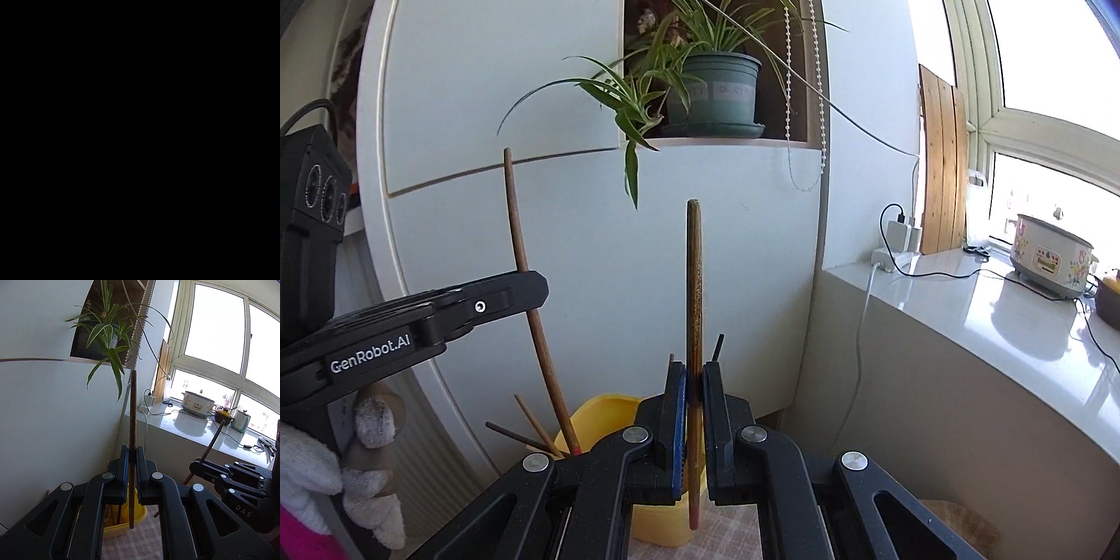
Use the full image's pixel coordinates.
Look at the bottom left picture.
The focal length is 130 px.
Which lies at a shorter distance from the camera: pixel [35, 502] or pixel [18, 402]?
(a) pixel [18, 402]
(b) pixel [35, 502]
(a)
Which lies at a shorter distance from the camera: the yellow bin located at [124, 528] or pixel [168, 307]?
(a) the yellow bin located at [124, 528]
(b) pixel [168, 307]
(a)
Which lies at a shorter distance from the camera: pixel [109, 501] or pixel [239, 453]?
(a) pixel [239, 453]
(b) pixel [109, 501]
(b)
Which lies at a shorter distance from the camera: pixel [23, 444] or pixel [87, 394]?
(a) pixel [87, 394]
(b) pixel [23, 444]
(b)
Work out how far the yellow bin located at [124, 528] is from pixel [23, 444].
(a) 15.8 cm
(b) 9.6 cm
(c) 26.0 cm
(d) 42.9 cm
(c)
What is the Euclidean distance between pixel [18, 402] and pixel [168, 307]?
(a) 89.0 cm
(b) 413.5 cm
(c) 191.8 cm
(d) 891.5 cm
(a)
